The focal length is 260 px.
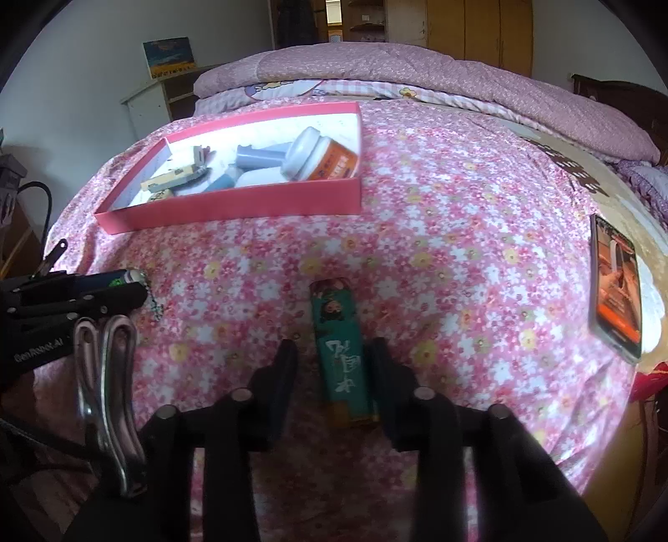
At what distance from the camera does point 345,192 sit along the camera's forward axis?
0.533ft

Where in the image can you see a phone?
(616,292)

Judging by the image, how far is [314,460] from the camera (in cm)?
9.4

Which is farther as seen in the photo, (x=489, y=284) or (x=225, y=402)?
(x=489, y=284)

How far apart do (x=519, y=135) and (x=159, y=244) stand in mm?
728

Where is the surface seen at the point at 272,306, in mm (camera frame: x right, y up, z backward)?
(-35, -15, -143)

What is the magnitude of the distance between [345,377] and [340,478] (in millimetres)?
48

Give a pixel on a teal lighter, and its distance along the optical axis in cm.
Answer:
(340, 355), 11.5 cm

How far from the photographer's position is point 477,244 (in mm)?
154

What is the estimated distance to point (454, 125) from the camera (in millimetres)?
353

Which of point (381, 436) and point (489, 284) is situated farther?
point (489, 284)

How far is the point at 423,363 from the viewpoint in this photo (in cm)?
11.6

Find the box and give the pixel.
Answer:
(234, 209)

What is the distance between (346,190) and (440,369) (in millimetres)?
121

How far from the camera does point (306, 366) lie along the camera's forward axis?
0.400 ft

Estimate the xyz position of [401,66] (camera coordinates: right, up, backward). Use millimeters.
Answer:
(196, 630, -540)

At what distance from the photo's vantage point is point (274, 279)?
152 mm

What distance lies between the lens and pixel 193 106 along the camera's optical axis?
1121 millimetres

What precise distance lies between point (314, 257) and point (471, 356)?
109 mm
